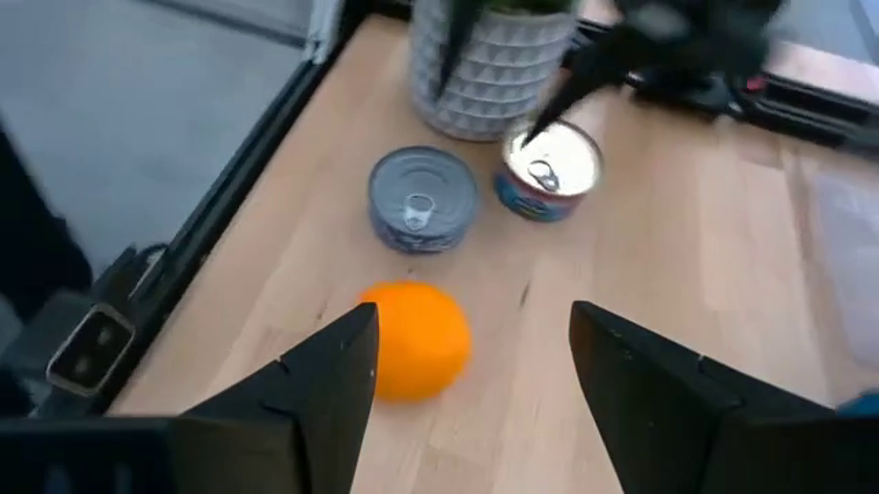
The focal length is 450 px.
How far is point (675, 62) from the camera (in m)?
0.22
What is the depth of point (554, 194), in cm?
34.8
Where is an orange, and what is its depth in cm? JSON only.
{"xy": [415, 338], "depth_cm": 25.5}
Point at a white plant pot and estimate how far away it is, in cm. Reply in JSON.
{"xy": [495, 74], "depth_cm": 34.7}
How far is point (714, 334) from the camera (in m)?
0.35
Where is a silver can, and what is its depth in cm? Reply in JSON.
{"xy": [422, 199], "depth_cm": 33.8}
